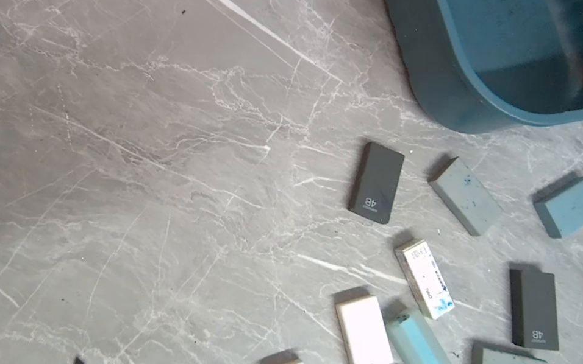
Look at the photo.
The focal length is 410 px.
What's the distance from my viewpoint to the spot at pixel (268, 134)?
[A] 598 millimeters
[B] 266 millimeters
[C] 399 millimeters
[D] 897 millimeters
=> [B] 266 millimeters
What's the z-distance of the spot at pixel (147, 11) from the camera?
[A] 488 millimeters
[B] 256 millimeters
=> [B] 256 millimeters
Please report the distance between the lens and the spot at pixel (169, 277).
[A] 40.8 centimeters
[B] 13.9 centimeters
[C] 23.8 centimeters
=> [C] 23.8 centimeters
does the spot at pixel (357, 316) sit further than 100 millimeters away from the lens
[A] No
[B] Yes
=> [B] Yes
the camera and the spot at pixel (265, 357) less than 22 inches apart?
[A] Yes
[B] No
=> [A] Yes
